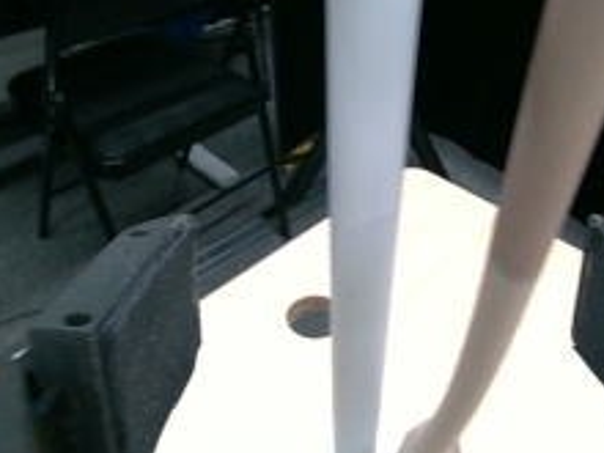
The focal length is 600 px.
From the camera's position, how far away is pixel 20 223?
1.606 m

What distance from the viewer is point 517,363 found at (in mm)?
481

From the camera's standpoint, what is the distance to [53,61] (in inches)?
39.65

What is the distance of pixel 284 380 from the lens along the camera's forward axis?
47.3 cm

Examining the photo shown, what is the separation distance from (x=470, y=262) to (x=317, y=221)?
1071 millimetres

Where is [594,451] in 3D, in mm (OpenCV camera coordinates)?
(217, 167, 418)

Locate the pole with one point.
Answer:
(369, 201)

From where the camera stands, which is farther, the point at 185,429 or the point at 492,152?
the point at 492,152

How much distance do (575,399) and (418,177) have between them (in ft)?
1.037

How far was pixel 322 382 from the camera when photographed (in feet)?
1.546

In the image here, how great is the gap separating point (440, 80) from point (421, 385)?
4.324 feet

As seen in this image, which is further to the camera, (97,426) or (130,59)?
(130,59)

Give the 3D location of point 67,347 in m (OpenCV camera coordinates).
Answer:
(-0.028, 0.015, 0.073)

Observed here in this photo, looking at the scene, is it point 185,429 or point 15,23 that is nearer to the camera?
point 185,429

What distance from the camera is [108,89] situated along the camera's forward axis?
1248 millimetres

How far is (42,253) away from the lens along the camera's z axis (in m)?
1.516

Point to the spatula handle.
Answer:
(558,133)

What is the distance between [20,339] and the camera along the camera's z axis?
1.317 metres

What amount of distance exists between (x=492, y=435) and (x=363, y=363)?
290 millimetres
